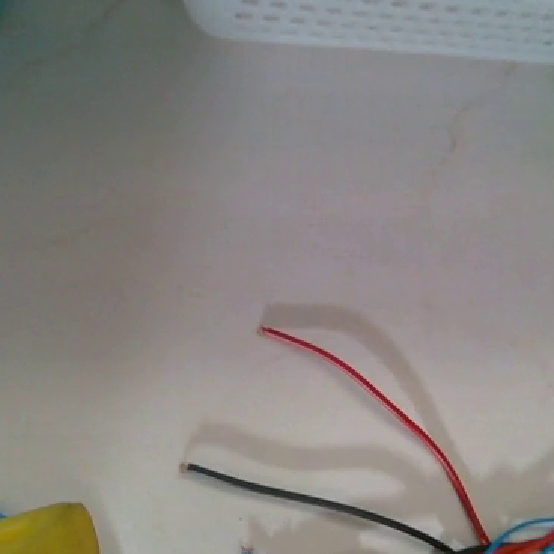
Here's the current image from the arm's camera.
1. Would cropping away the left half of the photo leave the part of the white basket located at (416, 18) in it?
yes
2. Should someone behind the camera, looking the same way, grab the white basket located at (416, 18) with their right or left hand to avoid reaching across their body?
right
